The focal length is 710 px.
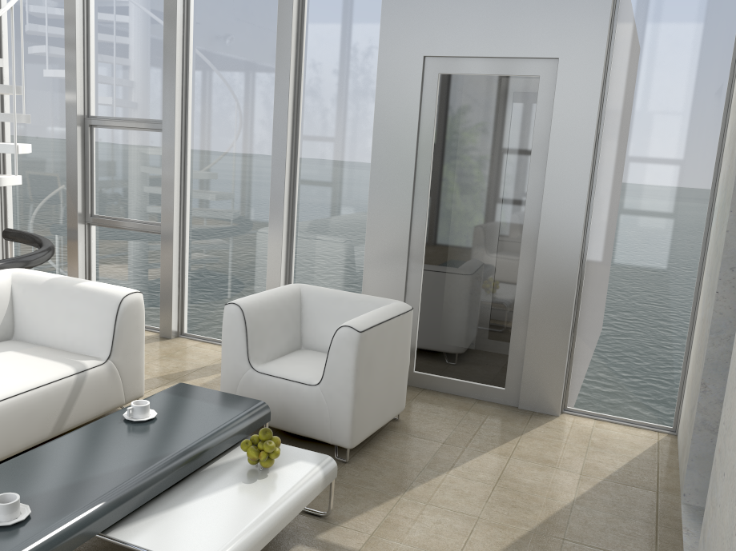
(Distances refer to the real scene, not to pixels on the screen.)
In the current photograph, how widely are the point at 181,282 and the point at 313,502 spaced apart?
274 centimetres

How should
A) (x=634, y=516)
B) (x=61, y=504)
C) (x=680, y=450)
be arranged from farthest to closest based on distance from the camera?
1. (x=680, y=450)
2. (x=634, y=516)
3. (x=61, y=504)

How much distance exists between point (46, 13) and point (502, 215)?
391 centimetres

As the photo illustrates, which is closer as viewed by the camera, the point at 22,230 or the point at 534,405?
the point at 534,405

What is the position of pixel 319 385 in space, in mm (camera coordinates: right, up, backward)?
(-241, -545, -3493)

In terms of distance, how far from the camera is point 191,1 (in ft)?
16.5

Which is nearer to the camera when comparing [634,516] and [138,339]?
[634,516]

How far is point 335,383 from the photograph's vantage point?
3430 mm

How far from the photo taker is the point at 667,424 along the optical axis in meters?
4.22

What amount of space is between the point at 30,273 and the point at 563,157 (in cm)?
310

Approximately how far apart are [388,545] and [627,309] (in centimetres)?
219

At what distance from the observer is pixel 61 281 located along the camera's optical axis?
12.7 ft

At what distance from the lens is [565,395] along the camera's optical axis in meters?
4.41

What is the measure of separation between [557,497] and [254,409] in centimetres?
147

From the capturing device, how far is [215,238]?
5.23 metres

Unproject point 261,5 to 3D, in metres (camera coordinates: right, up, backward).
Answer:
(-0.72, 1.83, -4.82)

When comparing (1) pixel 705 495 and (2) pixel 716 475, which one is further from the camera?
(1) pixel 705 495

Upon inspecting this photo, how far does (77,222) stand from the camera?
556cm

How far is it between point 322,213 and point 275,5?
1.43 m

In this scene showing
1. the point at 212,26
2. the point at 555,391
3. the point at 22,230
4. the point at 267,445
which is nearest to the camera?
the point at 267,445

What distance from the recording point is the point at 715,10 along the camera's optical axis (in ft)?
12.5

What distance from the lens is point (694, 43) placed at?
12.7 ft

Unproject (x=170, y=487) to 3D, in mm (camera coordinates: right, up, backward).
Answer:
(-720, -776, -2578)
